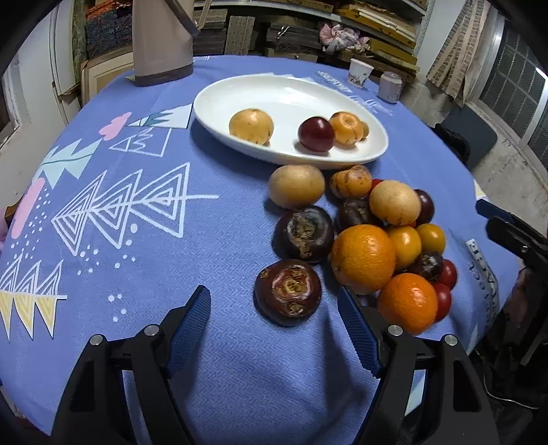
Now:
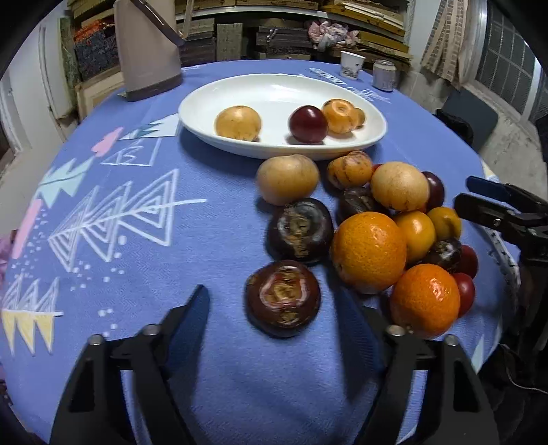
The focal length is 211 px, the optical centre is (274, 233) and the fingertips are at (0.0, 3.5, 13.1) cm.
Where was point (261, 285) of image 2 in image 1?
[273, 279]
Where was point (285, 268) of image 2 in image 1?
[294, 267]
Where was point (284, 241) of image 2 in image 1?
[292, 242]
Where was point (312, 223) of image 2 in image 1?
[316, 228]
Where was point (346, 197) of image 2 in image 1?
[346, 208]
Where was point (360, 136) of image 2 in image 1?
[362, 149]
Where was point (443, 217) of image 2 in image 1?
[429, 233]
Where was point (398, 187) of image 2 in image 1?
[394, 204]
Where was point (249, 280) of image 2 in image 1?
[261, 274]
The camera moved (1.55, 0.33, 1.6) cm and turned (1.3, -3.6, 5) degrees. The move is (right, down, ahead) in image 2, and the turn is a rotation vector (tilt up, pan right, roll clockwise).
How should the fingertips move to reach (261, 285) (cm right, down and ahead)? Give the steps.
In image 1: (273, 279)
Lens distortion: small
With the camera's turn undone = (273, 279) rotated by (-1.3, 3.6, -5) degrees = (291, 283)
Disparity in x = 291 - 261 = 30 px
Pixels from centre = 291 - 274 = 17 px
Depth = (focal length * move right - pixels from centre * move ahead) / disparity = (211 * 1.55 - 17 * 1.6) / 30 = (327.05 - 27.2) / 30 = 299.85 / 30 = 10.0 cm
Right of the camera = (x - centre x) * depth / focal length = (261 - 274) * 10.0 / 211 = -0.6 cm
Down from the camera = (y - centre y) * depth / focal length = (285 - 233) * 10.0 / 211 = 2.5 cm
From the fingertips = (right, down, depth) - fingertips = (-0.6, 2.5, 10.0) - (0.0, 3.5, 13.1) = (-0.6, -1.0, -3.1) cm
Would closing now pinch that exact spot? maybe
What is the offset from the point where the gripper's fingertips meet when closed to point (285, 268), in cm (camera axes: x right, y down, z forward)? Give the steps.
In image 1: (294, 267)
Lens distortion: small
With the camera's turn undone = (294, 267) rotated by (-1.3, 3.6, -5) degrees = (311, 270)
Disparity in x = 311 - 285 = 26 px
Pixels from centre = 311 - 274 = 37 px
Depth = (focal length * move right - pixels from centre * move ahead) / disparity = (211 * 1.55 - 37 * 1.6) / 26 = (327.05 - 59.2) / 26 = 267.85 / 26 = 10.3 cm
Right of the camera = (x - centre x) * depth / focal length = (285 - 274) * 10.3 / 211 = 0.5 cm
Down from the camera = (y - centre y) * depth / focal length = (268 - 233) * 10.3 / 211 = 1.7 cm
From the fingertips = (right, down, depth) - fingertips = (0.5, 1.7, 10.3) - (0.0, 3.5, 13.1) = (0.5, -1.8, -2.8) cm
Would closing now pinch that exact spot? no
